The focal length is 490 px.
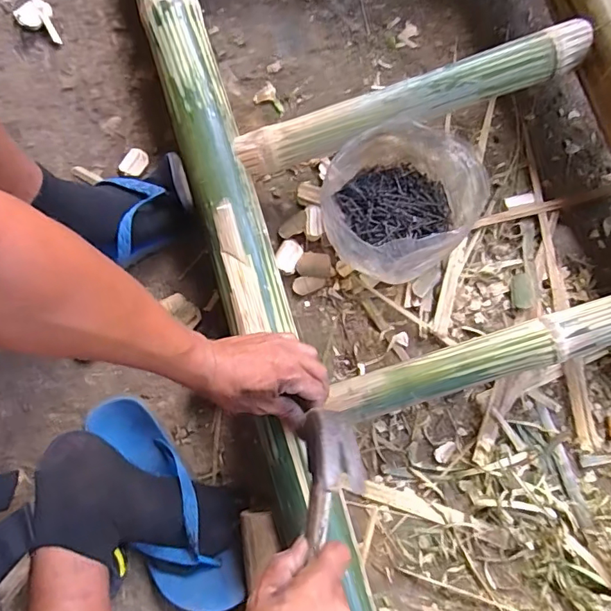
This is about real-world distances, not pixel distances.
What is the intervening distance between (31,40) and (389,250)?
22.61 inches

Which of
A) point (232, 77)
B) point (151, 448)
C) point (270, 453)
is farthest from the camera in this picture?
point (232, 77)

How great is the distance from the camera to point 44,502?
0.466 m

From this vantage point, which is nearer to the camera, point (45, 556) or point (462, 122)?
point (45, 556)

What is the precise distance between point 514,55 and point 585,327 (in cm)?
31.1

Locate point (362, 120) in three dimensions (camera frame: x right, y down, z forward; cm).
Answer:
(6.4, -20.9, 56.0)

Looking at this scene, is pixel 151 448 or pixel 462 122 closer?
pixel 151 448

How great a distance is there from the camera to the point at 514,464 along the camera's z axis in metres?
0.571

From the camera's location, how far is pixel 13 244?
0.236m

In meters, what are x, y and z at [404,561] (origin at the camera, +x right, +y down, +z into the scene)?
(0.112, 0.291, 0.562)

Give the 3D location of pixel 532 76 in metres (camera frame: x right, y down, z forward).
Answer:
(0.259, -0.261, 0.564)

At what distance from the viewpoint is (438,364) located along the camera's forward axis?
1.687 ft

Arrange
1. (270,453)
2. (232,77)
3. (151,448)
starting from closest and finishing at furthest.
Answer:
1. (270,453)
2. (151,448)
3. (232,77)

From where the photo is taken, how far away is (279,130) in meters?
0.567

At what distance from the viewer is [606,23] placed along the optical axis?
542mm

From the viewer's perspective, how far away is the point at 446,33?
687mm

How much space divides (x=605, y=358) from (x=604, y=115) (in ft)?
0.924

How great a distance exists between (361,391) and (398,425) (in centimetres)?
11.0

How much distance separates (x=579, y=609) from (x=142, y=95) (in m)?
0.805

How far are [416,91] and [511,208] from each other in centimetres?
19.7

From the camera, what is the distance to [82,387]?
1.993ft

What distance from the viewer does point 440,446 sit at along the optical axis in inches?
23.09
